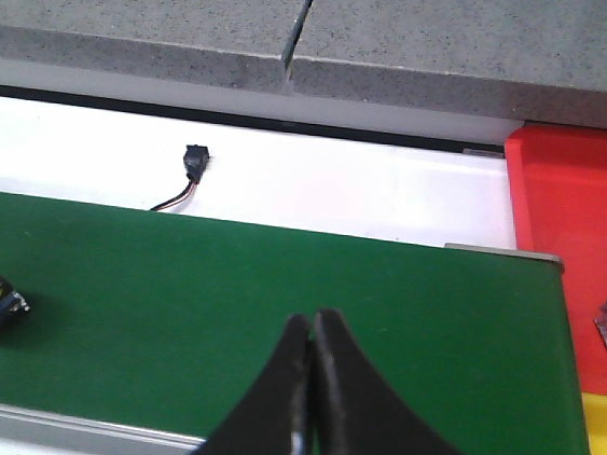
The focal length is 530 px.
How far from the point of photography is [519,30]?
48.3cm

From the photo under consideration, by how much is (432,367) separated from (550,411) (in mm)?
65

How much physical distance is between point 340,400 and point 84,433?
28.0 centimetres

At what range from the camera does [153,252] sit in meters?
0.363

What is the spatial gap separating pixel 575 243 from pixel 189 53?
0.373 meters

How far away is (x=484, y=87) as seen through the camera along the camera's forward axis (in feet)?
1.465

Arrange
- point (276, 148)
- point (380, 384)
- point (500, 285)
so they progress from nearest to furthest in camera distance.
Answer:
point (380, 384) → point (500, 285) → point (276, 148)

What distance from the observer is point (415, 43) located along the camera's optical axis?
18.59 inches

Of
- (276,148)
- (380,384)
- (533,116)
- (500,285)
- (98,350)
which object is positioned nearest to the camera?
(380,384)

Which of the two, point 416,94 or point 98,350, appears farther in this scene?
point 416,94

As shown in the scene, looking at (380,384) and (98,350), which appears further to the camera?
(98,350)

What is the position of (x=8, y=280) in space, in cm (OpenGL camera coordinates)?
(-19.1, -3.4, -34.9)

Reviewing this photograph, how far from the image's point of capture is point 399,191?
1.599ft

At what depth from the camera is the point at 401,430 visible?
70mm

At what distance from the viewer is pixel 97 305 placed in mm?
339

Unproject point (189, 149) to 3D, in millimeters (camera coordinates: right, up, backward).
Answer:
(-108, 74, -503)

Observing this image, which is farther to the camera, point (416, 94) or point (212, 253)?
point (416, 94)

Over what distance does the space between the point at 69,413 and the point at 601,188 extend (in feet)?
1.522

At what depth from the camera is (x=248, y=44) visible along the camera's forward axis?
0.472 meters

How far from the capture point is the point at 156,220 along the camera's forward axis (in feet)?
1.246

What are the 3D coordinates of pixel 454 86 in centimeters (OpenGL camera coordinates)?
(12.9, 12.0, -45.1)

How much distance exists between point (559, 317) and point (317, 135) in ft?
0.964

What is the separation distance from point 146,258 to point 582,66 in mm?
387
